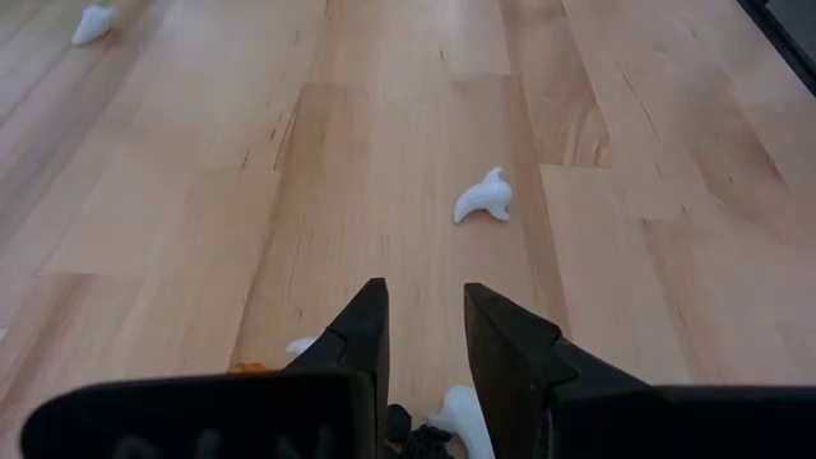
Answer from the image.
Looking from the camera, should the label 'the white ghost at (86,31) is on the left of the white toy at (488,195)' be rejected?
No.
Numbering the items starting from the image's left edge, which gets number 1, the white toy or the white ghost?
The white ghost.
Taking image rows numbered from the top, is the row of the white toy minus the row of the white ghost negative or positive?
Positive.
